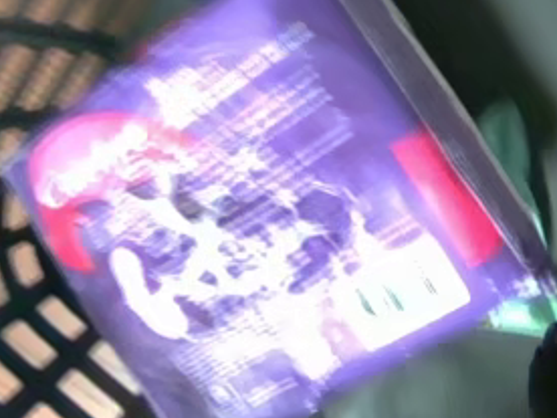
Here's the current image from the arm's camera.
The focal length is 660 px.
- Does the purple pack measure wider than 54 mm across?
= yes
- distance from camera to the purple pack? Measure in millimetres.
= 188
